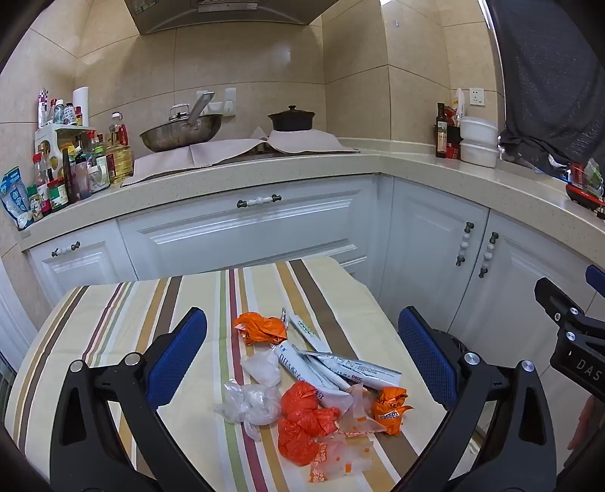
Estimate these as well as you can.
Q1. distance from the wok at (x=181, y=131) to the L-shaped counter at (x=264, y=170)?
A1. About 32.1 centimetres

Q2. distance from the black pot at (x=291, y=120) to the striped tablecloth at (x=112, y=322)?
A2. About 83.8 centimetres

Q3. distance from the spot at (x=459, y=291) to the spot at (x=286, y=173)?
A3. About 57.1 centimetres

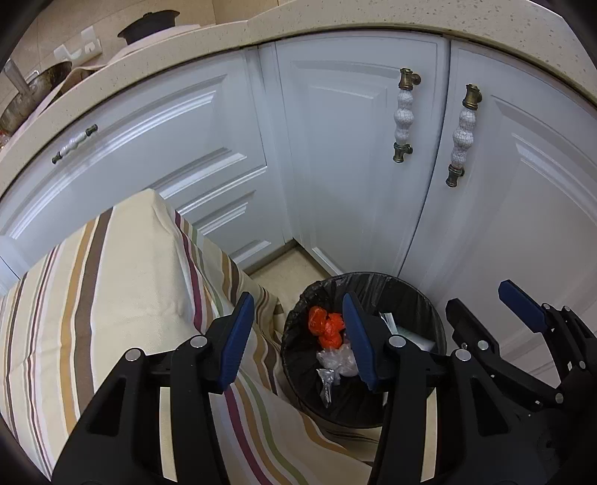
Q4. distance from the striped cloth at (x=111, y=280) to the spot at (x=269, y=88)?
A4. About 47.5 centimetres

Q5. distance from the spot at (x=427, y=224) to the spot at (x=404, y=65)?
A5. About 21.9 centimetres

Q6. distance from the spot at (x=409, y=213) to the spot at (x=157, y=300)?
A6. About 33.4 centimetres

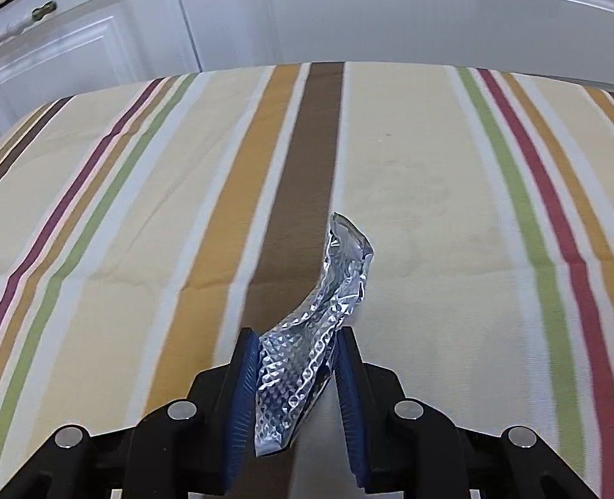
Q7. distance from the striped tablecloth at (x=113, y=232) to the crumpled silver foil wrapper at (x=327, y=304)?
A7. About 14.1 centimetres

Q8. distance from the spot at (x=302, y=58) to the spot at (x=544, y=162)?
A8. About 29.8 centimetres

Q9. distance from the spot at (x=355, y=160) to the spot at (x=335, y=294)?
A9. About 10.6 centimetres

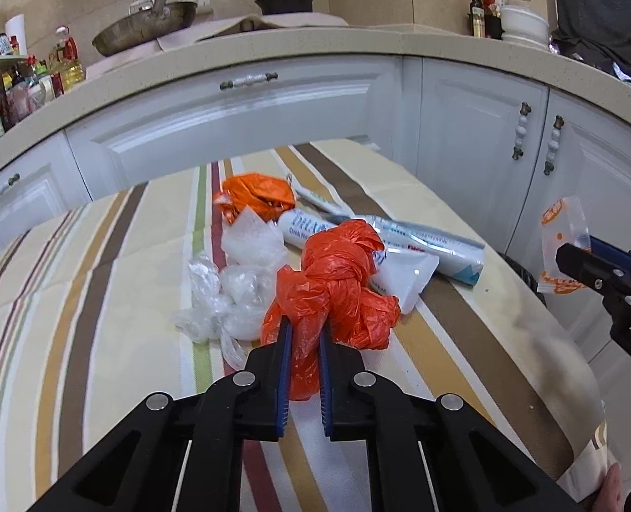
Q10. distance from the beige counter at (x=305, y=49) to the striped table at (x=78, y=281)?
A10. About 56.5 centimetres

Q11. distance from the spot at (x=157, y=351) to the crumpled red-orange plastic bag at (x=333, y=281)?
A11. About 13.7 centimetres

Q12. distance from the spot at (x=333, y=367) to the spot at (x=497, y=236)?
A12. About 64.1 centimetres

